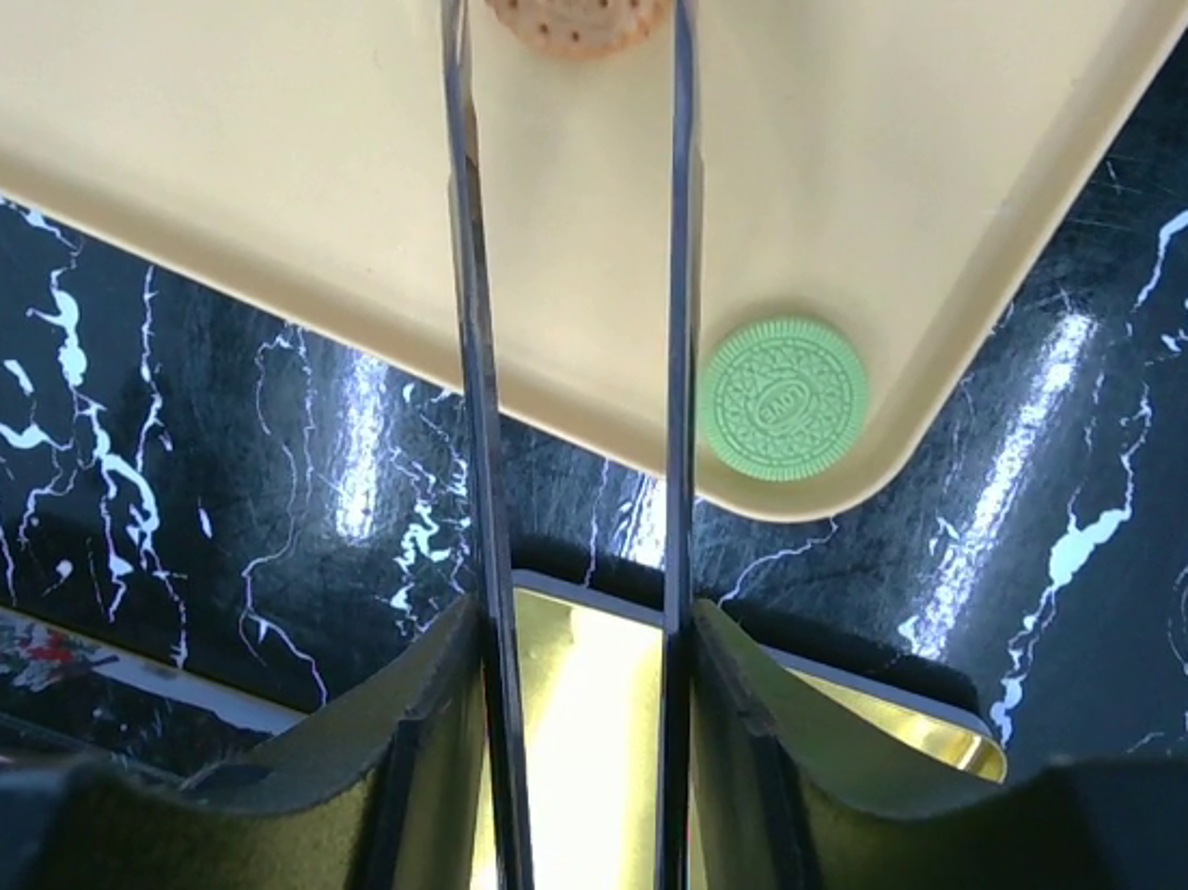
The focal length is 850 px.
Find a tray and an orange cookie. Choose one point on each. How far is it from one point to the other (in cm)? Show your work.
Tray: at (904, 130), depth: about 19.7 cm
Orange cookie: at (559, 16), depth: about 18.8 cm
Gap in the image plane: about 8.4 cm
Depth gap = 19.7 - 18.8 = 0.9 cm
Straight-line distance = sqrt(gap in the image plane^2 + depth gap^2) = sqrt(8.4^2 + 0.9^2) = 8.4 cm
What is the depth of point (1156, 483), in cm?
23.0
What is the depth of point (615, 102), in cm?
20.1
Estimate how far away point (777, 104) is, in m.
0.198
